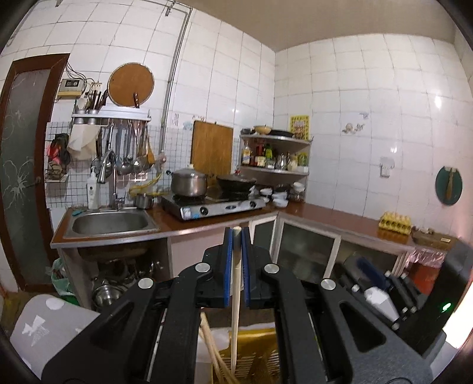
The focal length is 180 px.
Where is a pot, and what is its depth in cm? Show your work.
Location: (188, 182)
Endpoints: (170, 187), (207, 177)
Apparent size = √((207 - 170)² + (187 - 177)²) = 38 px
Physical size ≈ 24.9 cm
Distance = focal length · physical size / apparent size = 180 · 24.9 / 38 = 117.9 cm
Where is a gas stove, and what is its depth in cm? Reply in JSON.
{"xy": [217, 203], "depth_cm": 116.0}
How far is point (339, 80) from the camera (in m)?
1.453
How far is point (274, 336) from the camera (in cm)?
17.9
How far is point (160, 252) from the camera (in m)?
0.911
